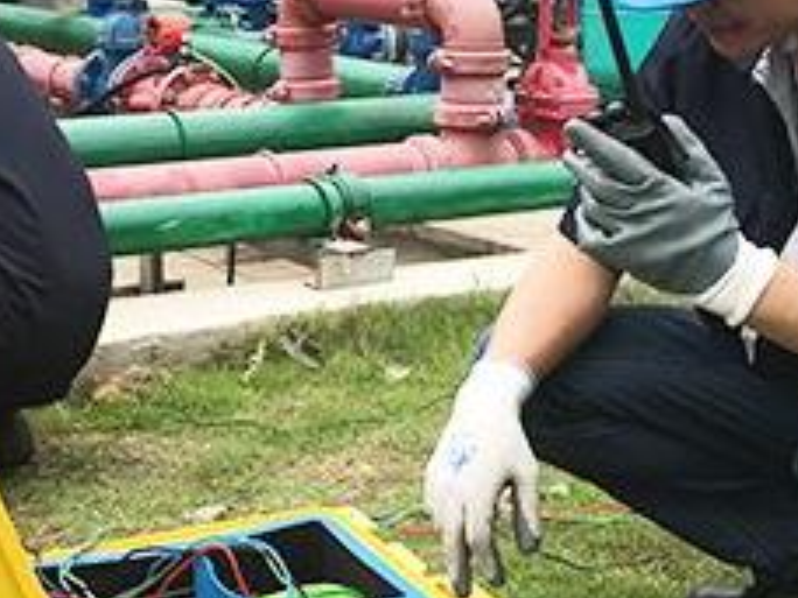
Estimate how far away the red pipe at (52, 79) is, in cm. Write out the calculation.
Endpoints: (11, 48), (84, 65)
Actual span ≈ 22.1 cm
Span in the image = √((84 − 11)² + (65 − 48)²) = 75 px
Focal length ≈ 1950 px
Depth = focal length × actual span / span in the image = 1950 × 22.1 / 75 = 574.6 cm
